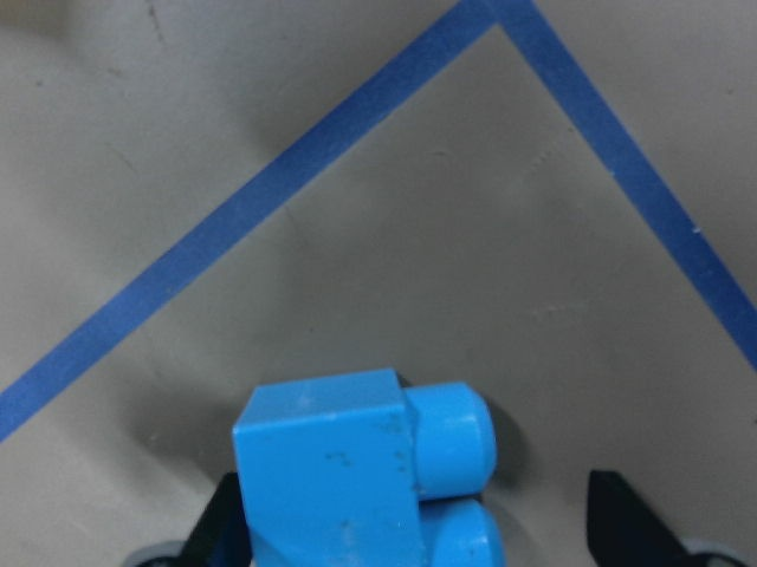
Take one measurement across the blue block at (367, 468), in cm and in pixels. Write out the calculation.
Actual size: about 5.6 cm
Endpoints: (238, 468), (492, 468)
Size in the image = 492 - 238 = 254 px
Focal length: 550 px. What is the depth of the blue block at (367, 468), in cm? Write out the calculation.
Distance from the camera = focal length * actual size / size in the image = 550 * 5.6 / 254 = 12.1 cm
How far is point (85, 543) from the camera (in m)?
0.151
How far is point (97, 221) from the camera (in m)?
0.140
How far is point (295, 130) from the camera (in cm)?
13.9
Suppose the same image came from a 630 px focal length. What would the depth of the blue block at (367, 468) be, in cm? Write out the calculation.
Distance from the camera = focal length * actual size / size in the image = 630 * 5.6 / 254 = 13.9 cm
